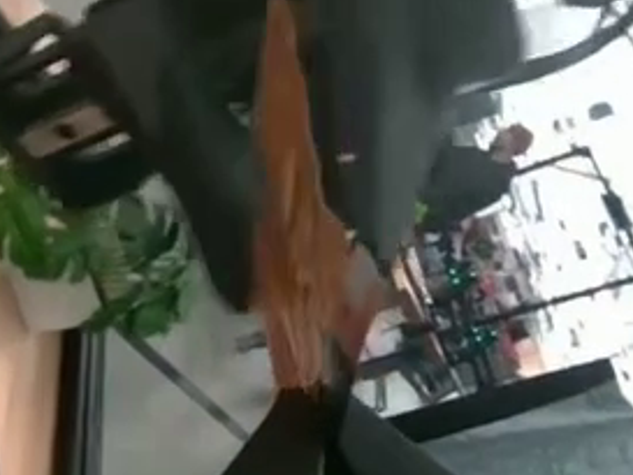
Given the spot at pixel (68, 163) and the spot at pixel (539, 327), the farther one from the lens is the spot at pixel (539, 327).
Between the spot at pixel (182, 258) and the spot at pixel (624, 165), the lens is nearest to the spot at pixel (182, 258).
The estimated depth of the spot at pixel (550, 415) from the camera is 260 centimeters.
